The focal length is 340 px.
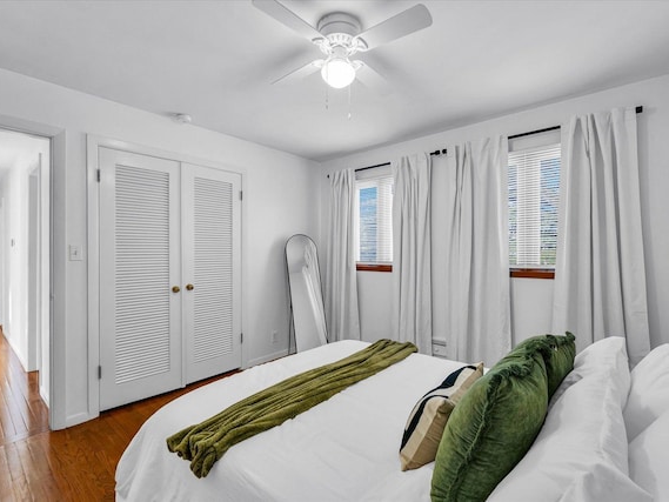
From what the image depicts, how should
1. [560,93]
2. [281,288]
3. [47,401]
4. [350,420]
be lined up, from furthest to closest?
[281,288]
[47,401]
[560,93]
[350,420]

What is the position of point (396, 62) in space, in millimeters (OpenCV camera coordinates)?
(408, -1219, 2216)

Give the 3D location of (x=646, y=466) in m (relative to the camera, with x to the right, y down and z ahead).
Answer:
(0.70, 0.49, 0.75)

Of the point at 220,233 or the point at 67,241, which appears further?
the point at 220,233

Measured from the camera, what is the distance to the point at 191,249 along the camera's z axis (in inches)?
133

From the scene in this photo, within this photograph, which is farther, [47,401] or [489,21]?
[47,401]

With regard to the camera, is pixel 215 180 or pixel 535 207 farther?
pixel 215 180

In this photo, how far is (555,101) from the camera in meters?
2.73

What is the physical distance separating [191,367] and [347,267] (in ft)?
6.50

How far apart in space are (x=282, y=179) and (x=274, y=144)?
0.46m

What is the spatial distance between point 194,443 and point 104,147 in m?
2.55

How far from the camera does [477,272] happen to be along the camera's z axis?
122 inches

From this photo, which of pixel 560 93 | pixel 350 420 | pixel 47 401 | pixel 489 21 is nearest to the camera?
pixel 350 420

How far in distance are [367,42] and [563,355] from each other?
1.75 m

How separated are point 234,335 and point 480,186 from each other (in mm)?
2900

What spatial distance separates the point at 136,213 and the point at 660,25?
3.78 meters

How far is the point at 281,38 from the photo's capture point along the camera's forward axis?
6.51 ft

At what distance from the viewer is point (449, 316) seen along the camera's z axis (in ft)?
10.9

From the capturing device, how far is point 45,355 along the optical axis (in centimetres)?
312

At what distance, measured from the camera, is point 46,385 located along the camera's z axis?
3127mm

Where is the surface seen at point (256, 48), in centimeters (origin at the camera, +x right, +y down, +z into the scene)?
(-46, -122, 210)

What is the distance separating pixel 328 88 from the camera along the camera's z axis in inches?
102

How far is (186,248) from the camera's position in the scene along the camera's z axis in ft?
10.9
